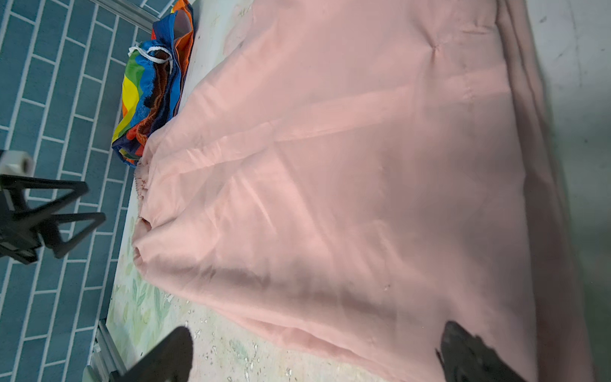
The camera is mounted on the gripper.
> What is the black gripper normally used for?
It is normally used for grasping and moving objects.
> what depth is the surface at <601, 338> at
100 mm
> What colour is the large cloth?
The large cloth is pale pink.
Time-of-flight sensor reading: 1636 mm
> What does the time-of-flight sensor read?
1636 mm
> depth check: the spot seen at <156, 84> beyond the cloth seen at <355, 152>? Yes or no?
yes
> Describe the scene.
A large pink cloth is spread over a pale, marked surface, with a bundle of brightly multicoloured fabric with a white drawstring beside it. Blue-grey tiles with light lines run along the left, where a black gripper-like device is also visible. Dark gripper tips show at the bottom edge.
